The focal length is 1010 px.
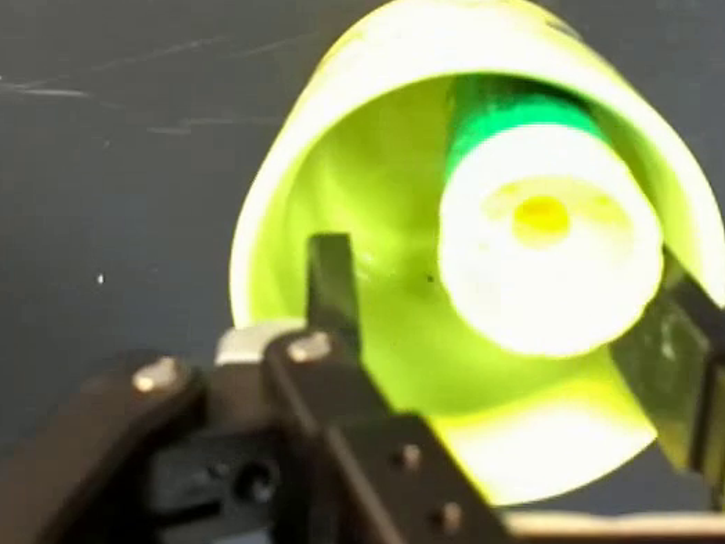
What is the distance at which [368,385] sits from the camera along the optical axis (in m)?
0.12

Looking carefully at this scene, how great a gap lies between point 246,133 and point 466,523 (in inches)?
7.57

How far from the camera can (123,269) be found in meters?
0.29

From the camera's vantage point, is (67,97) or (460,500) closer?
(460,500)

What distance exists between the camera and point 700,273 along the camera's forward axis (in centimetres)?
17.5

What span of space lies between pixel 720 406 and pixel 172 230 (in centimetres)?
17.8

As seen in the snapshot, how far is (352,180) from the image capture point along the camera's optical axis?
0.818ft

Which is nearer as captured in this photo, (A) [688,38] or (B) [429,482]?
(B) [429,482]

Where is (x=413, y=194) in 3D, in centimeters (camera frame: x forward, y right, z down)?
(25.1, 1.2, -1.9)

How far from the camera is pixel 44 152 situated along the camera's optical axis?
0.27 m

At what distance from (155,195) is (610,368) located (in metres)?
0.14

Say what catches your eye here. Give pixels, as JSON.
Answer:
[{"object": "cap", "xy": [372, 321]}]

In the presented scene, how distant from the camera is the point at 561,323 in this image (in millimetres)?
166

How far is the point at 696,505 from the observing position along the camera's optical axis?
0.31m

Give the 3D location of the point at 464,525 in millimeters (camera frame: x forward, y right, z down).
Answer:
(90, 9, 22)

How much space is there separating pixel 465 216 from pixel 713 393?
1.90 inches

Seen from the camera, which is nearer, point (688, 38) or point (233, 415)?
point (233, 415)

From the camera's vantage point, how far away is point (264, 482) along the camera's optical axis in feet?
0.40
